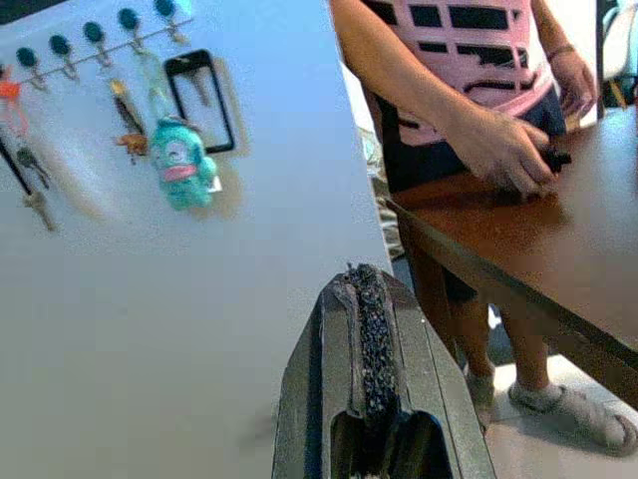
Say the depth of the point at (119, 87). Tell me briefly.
Approximately 0.45 m.

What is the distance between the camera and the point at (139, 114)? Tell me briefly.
Close to 0.46 m.

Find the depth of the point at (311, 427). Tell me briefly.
Maybe 0.07 m.

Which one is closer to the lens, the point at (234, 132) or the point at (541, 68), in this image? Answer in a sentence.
It's the point at (234, 132).

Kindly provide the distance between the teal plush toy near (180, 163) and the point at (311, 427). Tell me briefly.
About 0.42 m.

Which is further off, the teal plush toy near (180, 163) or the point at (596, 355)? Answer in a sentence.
The teal plush toy near (180, 163) is further.

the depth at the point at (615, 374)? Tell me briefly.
Approximately 0.29 m.

